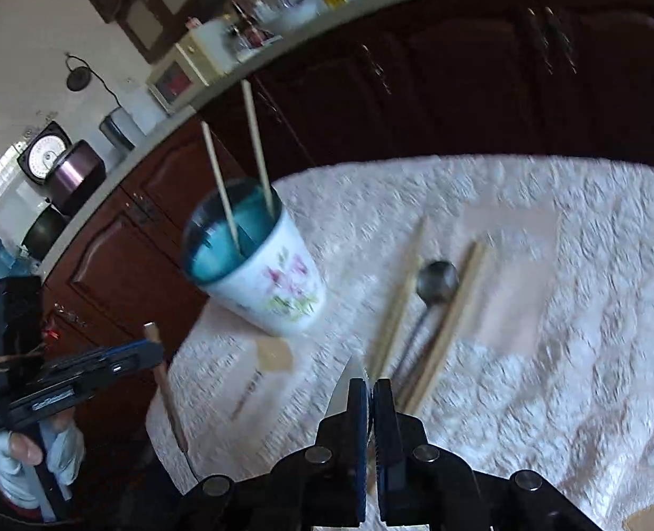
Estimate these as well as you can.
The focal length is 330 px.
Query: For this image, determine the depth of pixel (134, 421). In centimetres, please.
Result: 105.4
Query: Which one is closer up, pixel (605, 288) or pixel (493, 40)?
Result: pixel (605, 288)
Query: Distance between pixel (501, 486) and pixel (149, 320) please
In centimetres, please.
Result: 127.5
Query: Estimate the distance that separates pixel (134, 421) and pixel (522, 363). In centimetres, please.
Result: 138.0
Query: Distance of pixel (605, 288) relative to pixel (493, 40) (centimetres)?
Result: 59.9
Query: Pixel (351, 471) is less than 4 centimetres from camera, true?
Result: No.
